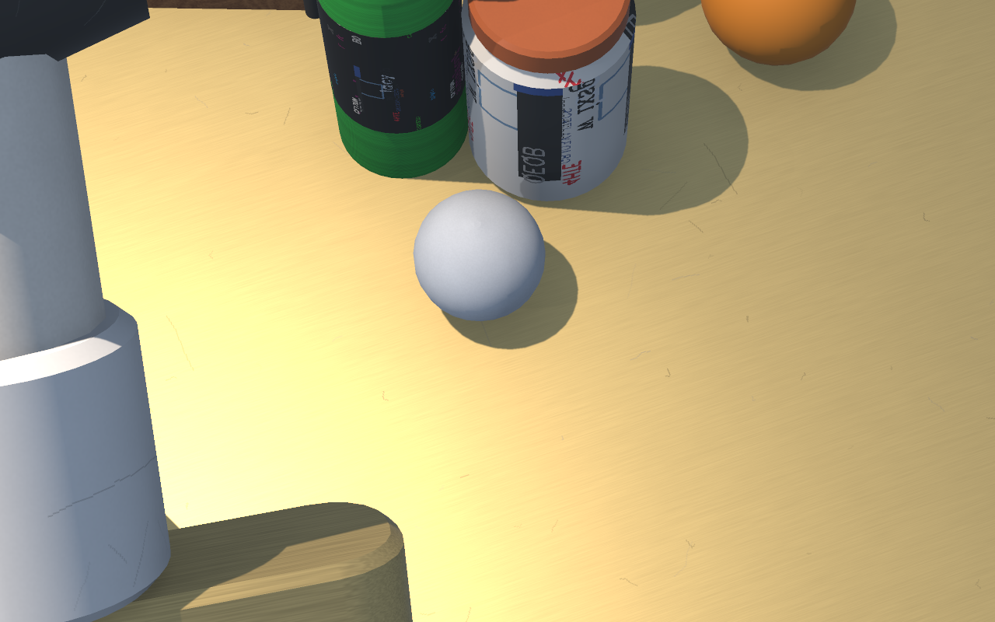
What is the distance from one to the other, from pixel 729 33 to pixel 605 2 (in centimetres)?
11.1

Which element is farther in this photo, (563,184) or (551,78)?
(563,184)

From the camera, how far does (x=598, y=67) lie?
819 millimetres

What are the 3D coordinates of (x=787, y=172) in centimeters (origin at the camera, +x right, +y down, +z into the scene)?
(13.2, -6.3, 91.3)

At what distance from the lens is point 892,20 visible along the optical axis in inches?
37.31

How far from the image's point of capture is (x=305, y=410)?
86.6 cm

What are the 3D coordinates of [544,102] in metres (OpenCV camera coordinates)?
(0.019, -0.086, 0.827)

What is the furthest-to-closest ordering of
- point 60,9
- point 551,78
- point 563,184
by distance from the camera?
point 563,184 → point 551,78 → point 60,9

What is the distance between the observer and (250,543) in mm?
400

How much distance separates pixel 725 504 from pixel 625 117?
175 mm

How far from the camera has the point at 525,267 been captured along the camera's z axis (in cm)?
84.6

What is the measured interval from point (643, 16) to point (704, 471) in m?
0.23

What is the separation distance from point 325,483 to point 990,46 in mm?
373

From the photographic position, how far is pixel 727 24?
90.1 cm

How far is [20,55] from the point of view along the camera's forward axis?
34.7 cm

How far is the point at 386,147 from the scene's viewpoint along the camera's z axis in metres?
0.89

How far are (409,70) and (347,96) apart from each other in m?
0.04

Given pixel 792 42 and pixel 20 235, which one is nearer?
pixel 20 235

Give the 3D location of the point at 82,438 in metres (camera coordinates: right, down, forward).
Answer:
(-0.074, 0.023, 0.361)

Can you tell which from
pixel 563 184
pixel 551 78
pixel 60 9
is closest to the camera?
pixel 60 9

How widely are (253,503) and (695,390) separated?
0.639 feet

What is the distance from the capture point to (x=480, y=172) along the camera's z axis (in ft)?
3.01

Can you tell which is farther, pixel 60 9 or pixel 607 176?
pixel 607 176
